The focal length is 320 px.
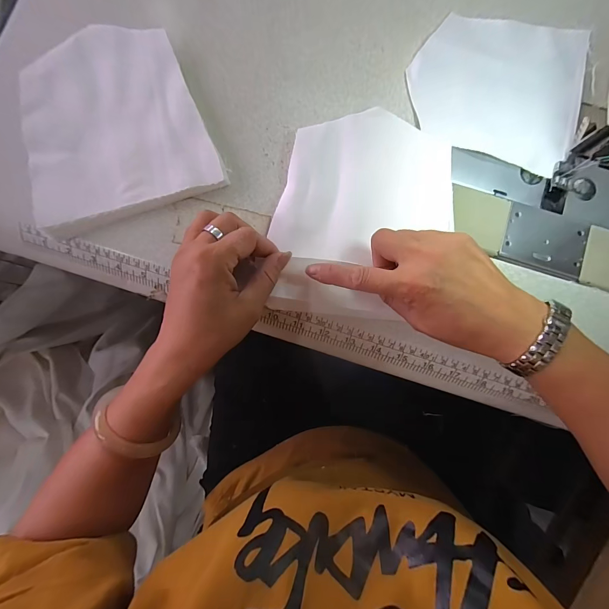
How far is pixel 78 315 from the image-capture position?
2.066 feet

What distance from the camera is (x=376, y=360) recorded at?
311mm

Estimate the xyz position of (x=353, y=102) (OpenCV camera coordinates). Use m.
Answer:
(0.049, -0.202, 0.322)

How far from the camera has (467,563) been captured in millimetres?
202

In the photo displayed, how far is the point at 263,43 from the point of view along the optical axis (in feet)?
1.08

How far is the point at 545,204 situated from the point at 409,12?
239 millimetres

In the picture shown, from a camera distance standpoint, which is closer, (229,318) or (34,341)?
(229,318)

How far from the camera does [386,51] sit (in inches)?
12.91

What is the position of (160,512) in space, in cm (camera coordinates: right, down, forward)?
(-22.6, 32.7, 50.6)

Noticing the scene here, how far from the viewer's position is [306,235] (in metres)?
0.29

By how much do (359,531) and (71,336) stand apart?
62.9 cm

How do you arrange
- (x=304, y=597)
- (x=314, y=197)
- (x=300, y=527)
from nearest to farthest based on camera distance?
(x=304, y=597), (x=300, y=527), (x=314, y=197)

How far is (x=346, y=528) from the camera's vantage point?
23.0 centimetres

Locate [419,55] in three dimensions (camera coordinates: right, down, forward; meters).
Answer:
(0.115, -0.250, 0.324)

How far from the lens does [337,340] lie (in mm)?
308

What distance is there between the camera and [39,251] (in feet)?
1.06

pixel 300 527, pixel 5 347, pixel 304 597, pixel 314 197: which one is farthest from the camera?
pixel 5 347

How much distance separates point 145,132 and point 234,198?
10.3cm

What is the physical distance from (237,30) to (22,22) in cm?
20.9

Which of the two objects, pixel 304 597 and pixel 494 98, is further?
pixel 494 98

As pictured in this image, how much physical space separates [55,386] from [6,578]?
1.232ft

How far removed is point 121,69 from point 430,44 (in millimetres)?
304

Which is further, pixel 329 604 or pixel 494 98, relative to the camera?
pixel 494 98
